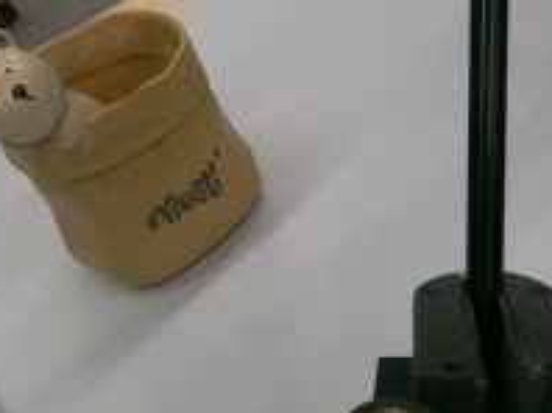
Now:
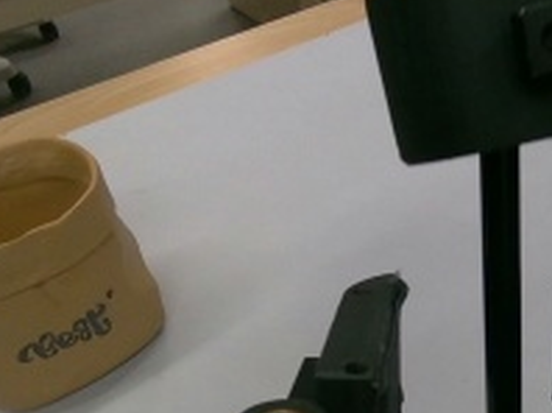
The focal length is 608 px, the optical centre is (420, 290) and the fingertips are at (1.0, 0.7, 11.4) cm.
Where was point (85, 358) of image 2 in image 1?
[205, 222]
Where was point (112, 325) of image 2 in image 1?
[223, 185]
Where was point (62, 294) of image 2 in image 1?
[178, 152]
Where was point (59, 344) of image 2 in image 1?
[182, 207]
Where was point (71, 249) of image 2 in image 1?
[180, 104]
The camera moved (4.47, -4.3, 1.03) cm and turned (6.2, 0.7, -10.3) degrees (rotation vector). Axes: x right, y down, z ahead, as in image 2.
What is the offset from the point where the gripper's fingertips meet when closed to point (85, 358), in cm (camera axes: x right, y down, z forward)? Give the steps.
Match in image 1: (205, 222)
Lens distortion: small
Without the rotation = (205, 222) rotated by (-6.2, -0.7, 10.3) degrees = (208, 250)
Shift in x = 208 − 85 = 123 px
Pixels from centre = 208 − 420 = -212 px
Depth = (focal length × move right − pixels from centre × move ahead) / shift = (608 × 4.47 − (-212) × 1.03) / 123 = (2717.76 − (-218.36)) / 123 = 2936.12 / 123 = 23.9 cm
Right of the camera = (x − centre x) × depth / focal length = (85 − 420) × 23.9 / 608 = -13.2 cm
Down from the camera = (y − centre y) × depth / focal length = (358 − 290) × 23.9 / 608 = 2.7 cm
Offset = (right, down, depth) − fingertips = (-13.2, 2.7, 23.9) − (1.0, 0.7, 11.4) = (-14.2, 2.0, 12.5) cm
Between the fingers? no
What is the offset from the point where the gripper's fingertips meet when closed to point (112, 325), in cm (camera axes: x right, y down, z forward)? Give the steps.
Match in image 1: (223, 185)
Lens distortion: small
Without the rotation = (223, 185) rotated by (-6.2, -0.7, 10.3) degrees = (234, 218)
Shift in x = 234 − 112 = 122 px
Pixels from centre = 234 − 420 = -186 px
Depth = (focal length × move right − pixels from centre × move ahead) / shift = (608 × 4.47 − (-186) × 1.03) / 122 = (2717.76 − (-191.58)) / 122 = 2909.34 / 122 = 23.8 cm
Right of the camera = (x − centre x) × depth / focal length = (112 − 420) × 23.8 / 608 = -12.1 cm
Down from the camera = (y − centre y) × depth / focal length = (325 − 290) × 23.8 / 608 = 1.4 cm
Offset = (right, down, depth) − fingertips = (-12.1, 1.4, 23.8) − (1.0, 0.7, 11.4) = (-13.1, 0.7, 12.4) cm
Between the fingers? no
